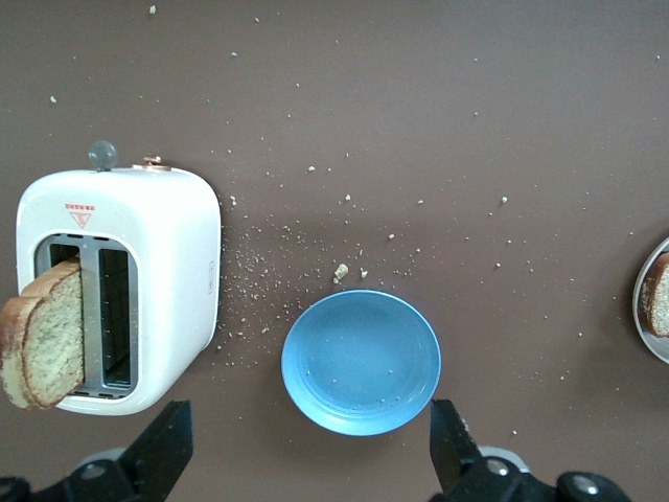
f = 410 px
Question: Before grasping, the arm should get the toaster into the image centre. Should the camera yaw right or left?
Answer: left

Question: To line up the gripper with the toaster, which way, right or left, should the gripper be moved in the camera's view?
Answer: left

